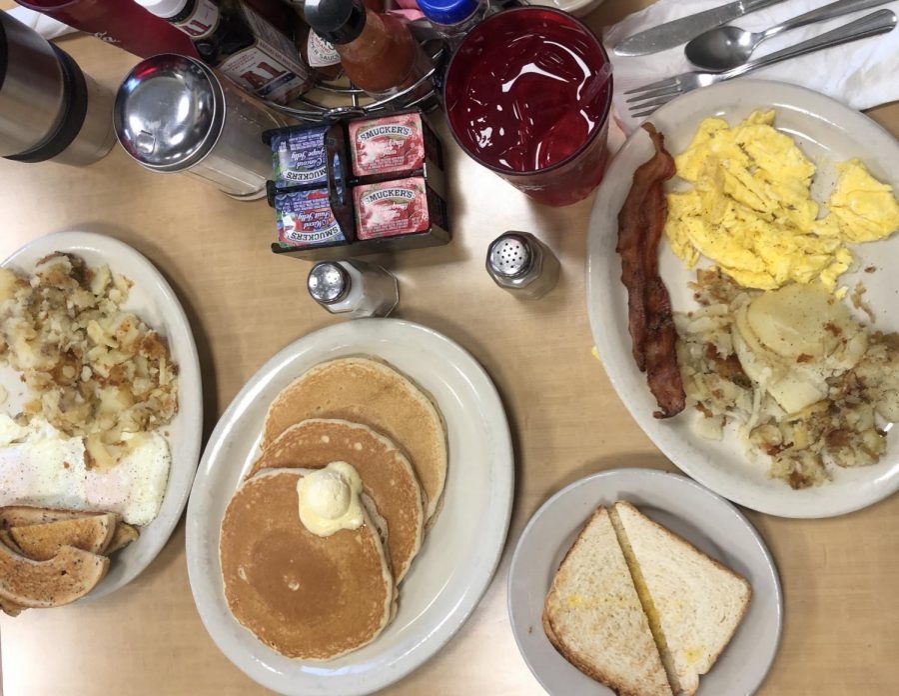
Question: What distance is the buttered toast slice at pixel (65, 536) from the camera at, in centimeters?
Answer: 60.5 centimeters.

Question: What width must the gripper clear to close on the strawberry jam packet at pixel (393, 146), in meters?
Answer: Approximately 0.035 meters.

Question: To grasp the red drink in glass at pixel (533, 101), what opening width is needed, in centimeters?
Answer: It measures about 8.5 centimeters.

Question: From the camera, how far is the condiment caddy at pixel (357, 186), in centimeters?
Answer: Approximately 55.2 centimeters.

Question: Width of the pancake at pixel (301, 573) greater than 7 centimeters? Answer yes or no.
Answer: yes

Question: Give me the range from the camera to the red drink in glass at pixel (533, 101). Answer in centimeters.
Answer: It's 51.5 centimeters away.

